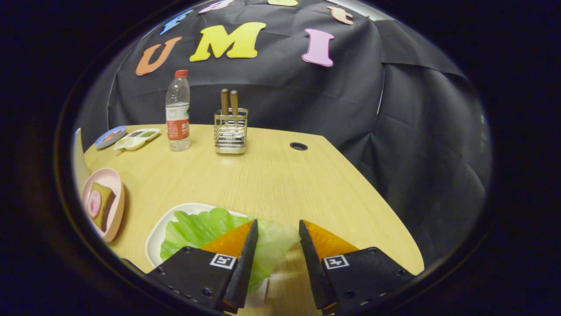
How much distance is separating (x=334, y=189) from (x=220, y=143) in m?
0.276

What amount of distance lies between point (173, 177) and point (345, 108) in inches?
31.05

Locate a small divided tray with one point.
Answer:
(136, 138)

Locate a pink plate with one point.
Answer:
[114, 206]

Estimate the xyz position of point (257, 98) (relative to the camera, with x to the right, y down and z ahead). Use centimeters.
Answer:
(-12.8, -33.8, 59.9)

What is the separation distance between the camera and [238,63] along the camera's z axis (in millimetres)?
483

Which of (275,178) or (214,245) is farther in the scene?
(275,178)

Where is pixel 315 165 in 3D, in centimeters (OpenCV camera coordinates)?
(7.8, 1.2, 34.8)

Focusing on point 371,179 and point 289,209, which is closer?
point 289,209

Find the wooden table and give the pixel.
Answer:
(271, 180)

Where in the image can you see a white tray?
(154, 239)

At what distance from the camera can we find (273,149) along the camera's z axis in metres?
0.400

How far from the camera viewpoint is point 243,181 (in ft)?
0.803

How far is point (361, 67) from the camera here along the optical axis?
51.7cm

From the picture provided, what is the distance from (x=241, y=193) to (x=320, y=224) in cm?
13.2

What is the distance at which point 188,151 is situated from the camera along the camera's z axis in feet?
0.999

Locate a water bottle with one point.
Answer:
(178,112)

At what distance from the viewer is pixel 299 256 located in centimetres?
12.6

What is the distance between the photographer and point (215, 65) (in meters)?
0.458

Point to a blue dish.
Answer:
(109, 136)

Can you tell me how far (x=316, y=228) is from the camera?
0.390 feet

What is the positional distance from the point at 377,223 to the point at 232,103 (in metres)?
0.360

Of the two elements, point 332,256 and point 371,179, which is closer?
point 332,256
